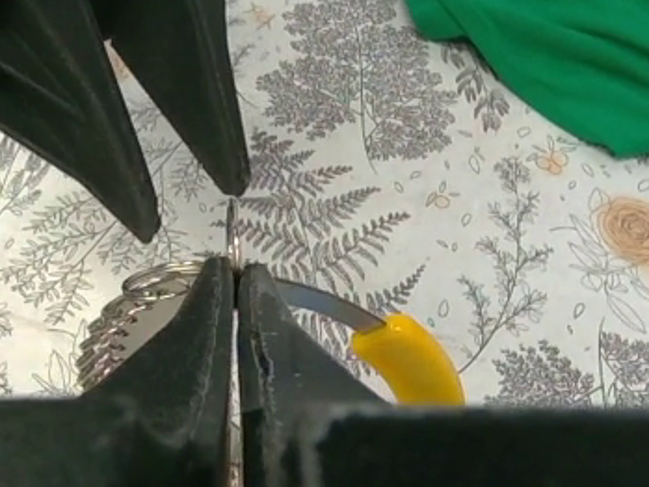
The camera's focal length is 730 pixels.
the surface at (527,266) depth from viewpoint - 338 millimetres.
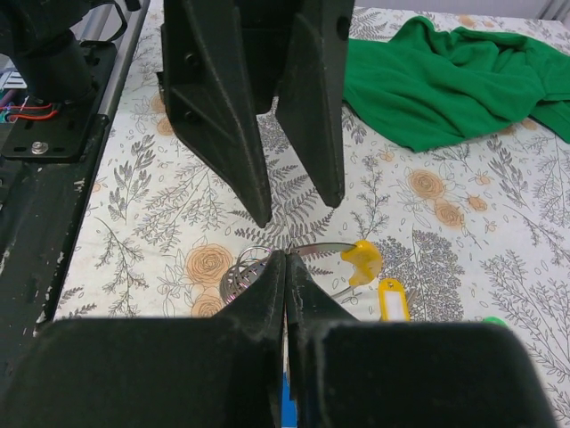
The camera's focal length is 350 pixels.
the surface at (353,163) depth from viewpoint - 374 millimetres.
